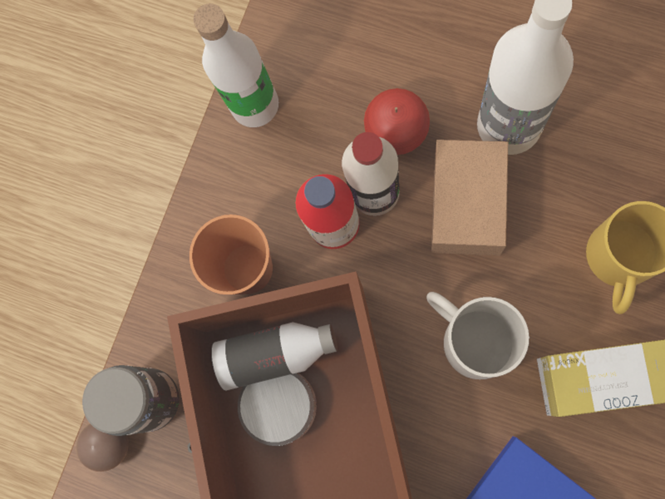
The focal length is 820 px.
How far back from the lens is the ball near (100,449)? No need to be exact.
~0.89 m
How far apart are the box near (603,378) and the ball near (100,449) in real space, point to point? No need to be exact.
~0.54 m
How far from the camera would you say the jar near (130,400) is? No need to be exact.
~0.83 m
